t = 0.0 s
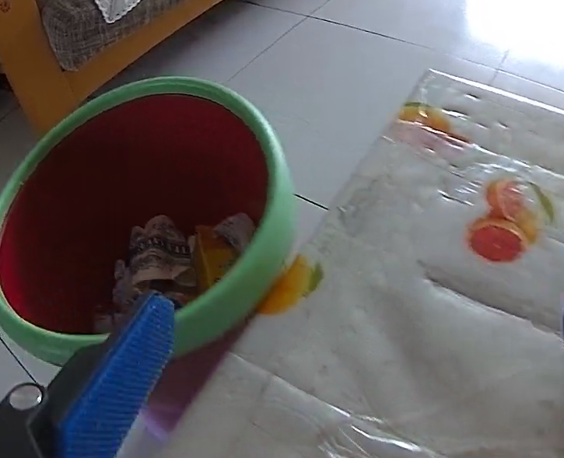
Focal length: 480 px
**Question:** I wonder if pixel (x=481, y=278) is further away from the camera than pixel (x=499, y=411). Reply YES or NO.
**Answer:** YES

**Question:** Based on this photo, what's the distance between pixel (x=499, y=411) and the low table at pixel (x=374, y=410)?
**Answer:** about 67 millimetres

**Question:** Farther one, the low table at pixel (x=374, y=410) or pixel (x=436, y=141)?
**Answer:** pixel (x=436, y=141)

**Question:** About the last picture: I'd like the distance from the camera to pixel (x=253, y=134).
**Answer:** about 342 millimetres

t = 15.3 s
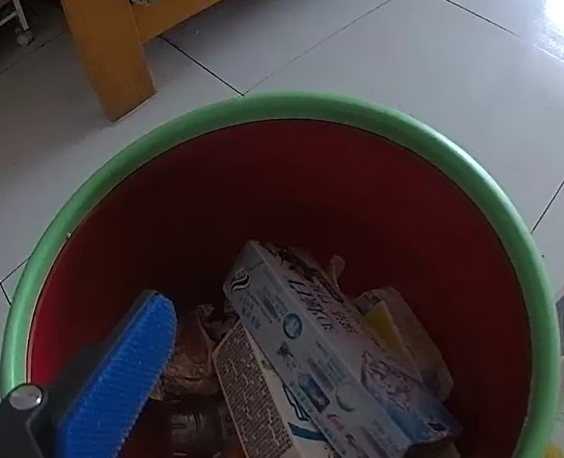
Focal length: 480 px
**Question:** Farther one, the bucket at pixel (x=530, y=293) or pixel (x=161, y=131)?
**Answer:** pixel (x=161, y=131)

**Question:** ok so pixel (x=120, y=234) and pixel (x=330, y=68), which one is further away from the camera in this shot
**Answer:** pixel (x=330, y=68)

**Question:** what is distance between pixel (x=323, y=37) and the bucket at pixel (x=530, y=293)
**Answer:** about 931 millimetres

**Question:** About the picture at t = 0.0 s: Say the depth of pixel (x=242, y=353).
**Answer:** about 273 millimetres

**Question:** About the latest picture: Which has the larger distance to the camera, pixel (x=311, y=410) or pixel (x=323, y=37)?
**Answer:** pixel (x=323, y=37)

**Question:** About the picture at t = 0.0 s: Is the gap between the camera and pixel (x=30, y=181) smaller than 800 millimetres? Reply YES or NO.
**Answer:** YES

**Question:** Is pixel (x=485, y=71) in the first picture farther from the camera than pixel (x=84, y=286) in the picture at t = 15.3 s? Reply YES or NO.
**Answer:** YES

